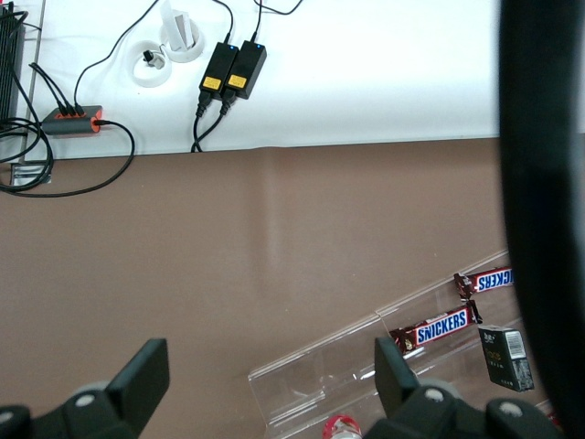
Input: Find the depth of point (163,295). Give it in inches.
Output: 23.1 inches.
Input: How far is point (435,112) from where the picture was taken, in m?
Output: 0.682 metres.
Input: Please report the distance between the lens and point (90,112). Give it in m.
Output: 0.648 metres.
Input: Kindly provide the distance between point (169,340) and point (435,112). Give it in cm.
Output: 61.1 centimetres.
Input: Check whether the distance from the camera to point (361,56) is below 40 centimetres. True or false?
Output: False.
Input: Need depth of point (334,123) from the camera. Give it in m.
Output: 0.682 metres.
